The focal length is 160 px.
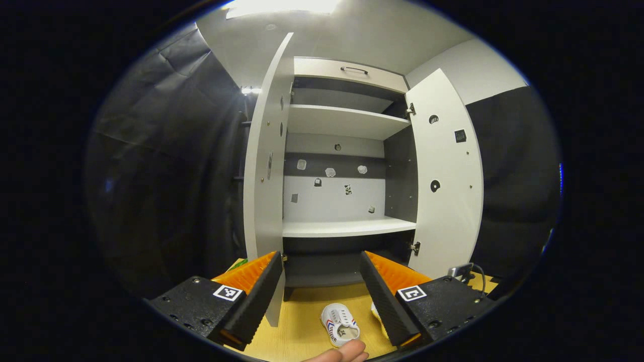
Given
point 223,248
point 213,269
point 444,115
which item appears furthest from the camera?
point 223,248

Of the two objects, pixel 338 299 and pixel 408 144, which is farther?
pixel 408 144

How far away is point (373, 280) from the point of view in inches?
3.82

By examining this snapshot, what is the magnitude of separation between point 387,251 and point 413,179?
1.217ft

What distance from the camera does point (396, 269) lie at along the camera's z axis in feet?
0.323

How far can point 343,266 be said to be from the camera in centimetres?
49.9

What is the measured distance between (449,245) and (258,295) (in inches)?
17.97

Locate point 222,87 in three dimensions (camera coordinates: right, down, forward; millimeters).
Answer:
(-579, -628, 646)

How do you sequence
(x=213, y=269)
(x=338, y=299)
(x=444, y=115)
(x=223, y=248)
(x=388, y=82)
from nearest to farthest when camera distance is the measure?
(x=444, y=115), (x=338, y=299), (x=388, y=82), (x=213, y=269), (x=223, y=248)

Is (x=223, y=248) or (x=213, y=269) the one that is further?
(x=223, y=248)

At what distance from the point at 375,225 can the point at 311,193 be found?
1.044ft

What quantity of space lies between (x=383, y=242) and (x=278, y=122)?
0.699 metres

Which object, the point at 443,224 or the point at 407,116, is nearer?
the point at 443,224

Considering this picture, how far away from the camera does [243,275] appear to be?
0.298 ft

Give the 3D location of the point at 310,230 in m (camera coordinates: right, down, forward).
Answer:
(-0.033, 0.158, 0.448)

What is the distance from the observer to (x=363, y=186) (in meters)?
0.719

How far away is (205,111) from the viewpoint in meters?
0.568

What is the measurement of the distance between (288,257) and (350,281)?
0.288 m

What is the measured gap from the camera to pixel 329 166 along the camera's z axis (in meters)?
0.709

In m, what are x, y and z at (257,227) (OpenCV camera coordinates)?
(-0.075, 0.061, 0.171)

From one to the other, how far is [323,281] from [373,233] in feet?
0.739

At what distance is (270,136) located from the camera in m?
0.246

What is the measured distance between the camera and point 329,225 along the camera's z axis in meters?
0.524
